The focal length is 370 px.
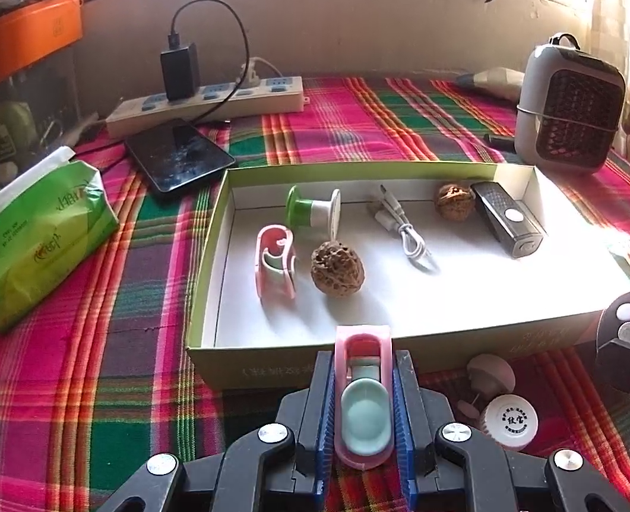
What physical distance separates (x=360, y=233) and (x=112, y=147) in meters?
0.333

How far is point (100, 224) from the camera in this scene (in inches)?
9.43

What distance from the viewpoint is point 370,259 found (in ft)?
0.748

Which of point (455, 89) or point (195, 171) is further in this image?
point (455, 89)

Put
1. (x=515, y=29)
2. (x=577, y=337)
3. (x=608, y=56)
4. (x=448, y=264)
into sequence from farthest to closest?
(x=515, y=29) > (x=608, y=56) > (x=448, y=264) > (x=577, y=337)

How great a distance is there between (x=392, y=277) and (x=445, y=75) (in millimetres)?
499

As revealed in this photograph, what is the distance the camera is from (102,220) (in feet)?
0.786

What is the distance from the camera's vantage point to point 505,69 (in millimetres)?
457

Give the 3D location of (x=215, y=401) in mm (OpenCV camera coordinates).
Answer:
(-50, 69, 164)

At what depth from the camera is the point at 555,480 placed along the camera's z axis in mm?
52

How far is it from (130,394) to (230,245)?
0.116 m

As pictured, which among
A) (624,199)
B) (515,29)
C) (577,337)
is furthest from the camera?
(515,29)

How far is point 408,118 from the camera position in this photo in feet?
1.327

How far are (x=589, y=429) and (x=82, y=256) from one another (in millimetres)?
339

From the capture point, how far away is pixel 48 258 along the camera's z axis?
20.8 centimetres

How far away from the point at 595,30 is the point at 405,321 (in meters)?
0.605

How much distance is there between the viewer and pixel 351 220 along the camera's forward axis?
0.256 meters

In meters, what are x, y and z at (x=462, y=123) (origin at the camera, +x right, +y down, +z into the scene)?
(0.177, -0.166, 0.404)

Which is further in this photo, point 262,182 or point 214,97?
point 214,97

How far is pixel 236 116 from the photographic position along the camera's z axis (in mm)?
409

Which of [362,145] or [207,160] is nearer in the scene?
[207,160]

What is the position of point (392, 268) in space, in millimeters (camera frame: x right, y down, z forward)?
(47, 7, 222)

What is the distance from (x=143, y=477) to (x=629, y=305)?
18.3 centimetres
